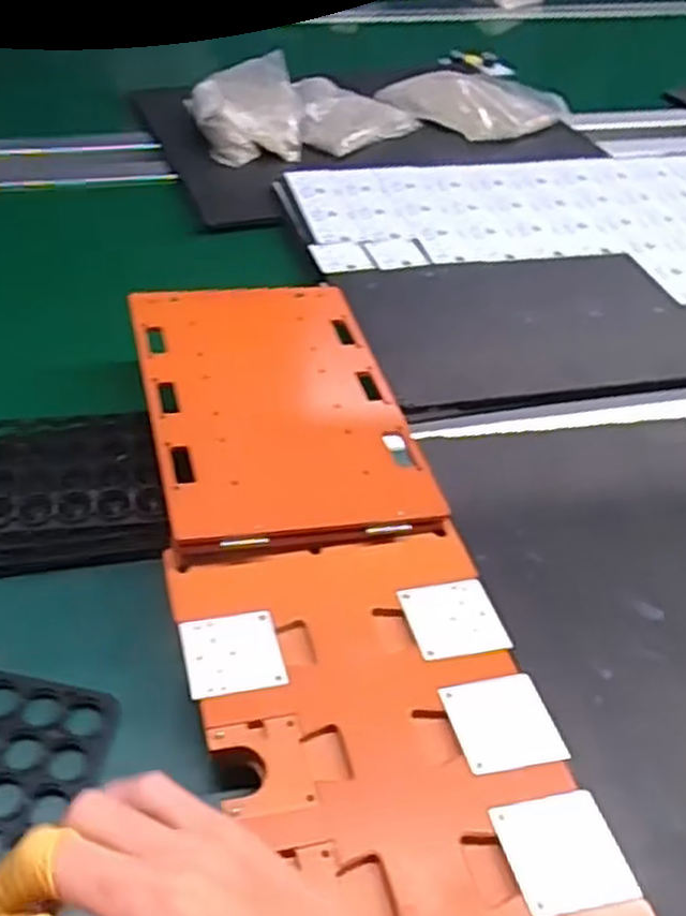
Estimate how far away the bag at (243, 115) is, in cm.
92.2
